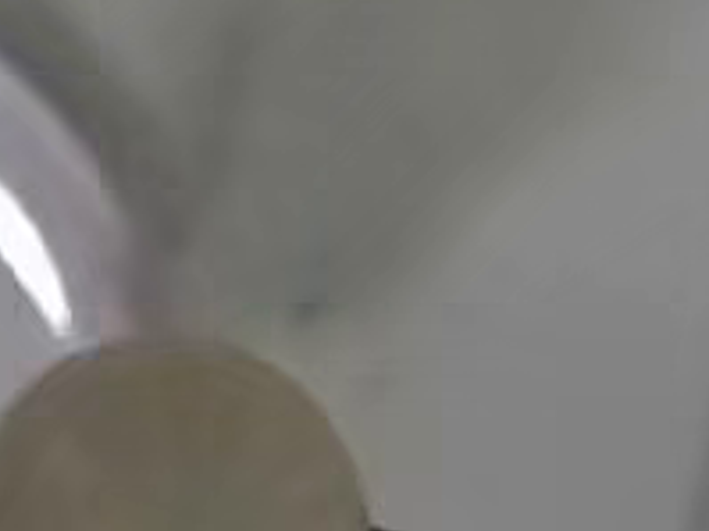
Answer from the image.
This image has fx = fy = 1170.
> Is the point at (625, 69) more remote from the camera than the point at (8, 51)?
yes
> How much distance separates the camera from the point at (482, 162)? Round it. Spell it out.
forty centimetres
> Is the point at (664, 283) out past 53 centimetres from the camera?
no
